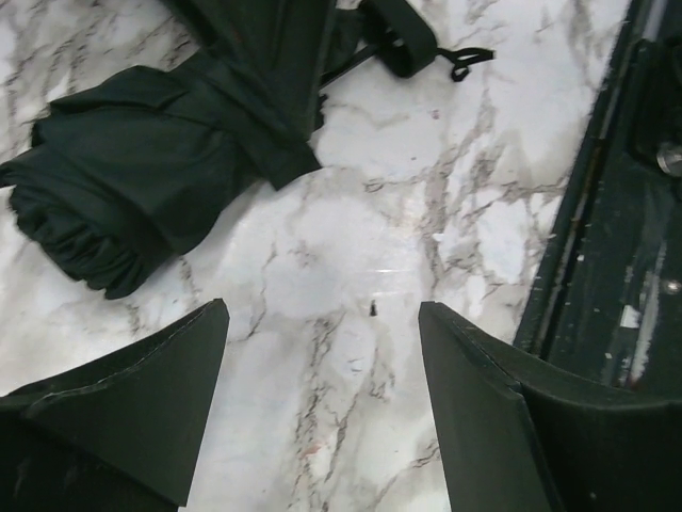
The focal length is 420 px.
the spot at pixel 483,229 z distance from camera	0.27 meters
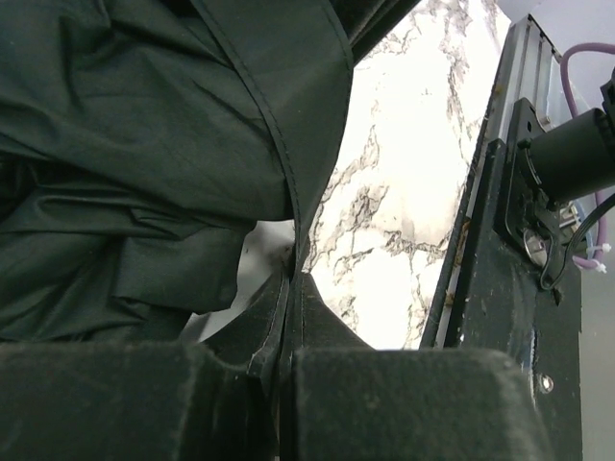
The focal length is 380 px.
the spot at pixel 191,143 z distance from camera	0.08 meters
